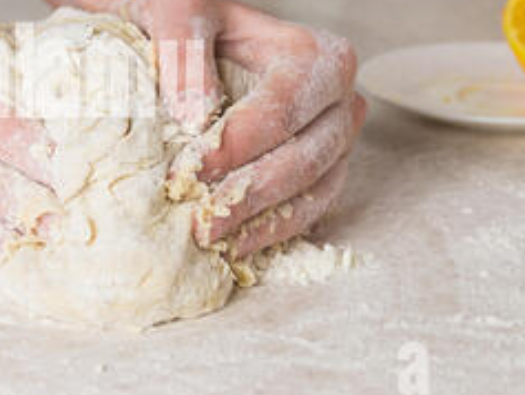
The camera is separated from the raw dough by 118.3 centimetres.
